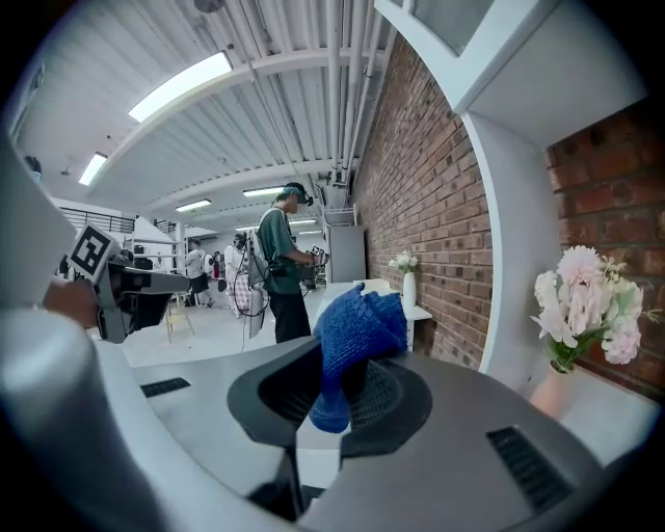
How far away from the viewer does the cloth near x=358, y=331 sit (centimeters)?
7.3 centimeters, roughly.
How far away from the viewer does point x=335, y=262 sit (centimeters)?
219.4 centimeters, roughly.
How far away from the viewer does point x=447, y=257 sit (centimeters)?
62.0 centimeters, roughly.
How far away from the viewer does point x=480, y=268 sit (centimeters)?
43.6 centimeters, roughly.
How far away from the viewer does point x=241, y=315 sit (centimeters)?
273.4 centimeters, roughly.
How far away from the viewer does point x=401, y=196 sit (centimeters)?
102.5 centimeters, roughly.
